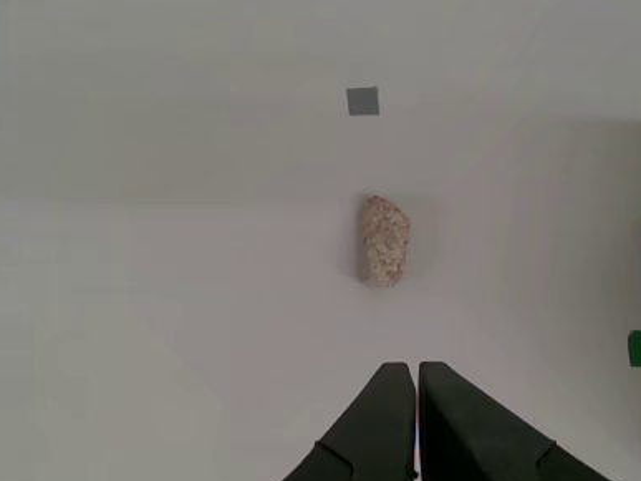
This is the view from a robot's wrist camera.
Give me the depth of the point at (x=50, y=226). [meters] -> About 0.442 meters from the camera.
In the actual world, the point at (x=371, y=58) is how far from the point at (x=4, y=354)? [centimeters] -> Looks like 32.5 centimeters.
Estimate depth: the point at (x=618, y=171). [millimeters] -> About 467 millimeters from the camera.
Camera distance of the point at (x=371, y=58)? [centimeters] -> Around 49.1 centimeters.
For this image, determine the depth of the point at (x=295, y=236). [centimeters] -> Close to 44.4 centimeters.
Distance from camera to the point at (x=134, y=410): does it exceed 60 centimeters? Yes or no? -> no
